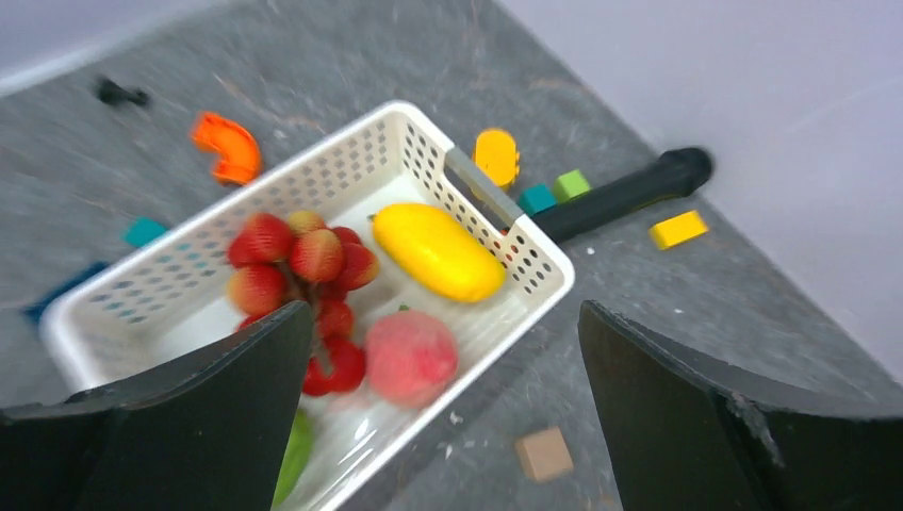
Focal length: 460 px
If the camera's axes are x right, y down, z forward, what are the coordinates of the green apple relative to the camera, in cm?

(-9.8, 12.5, 30.0)

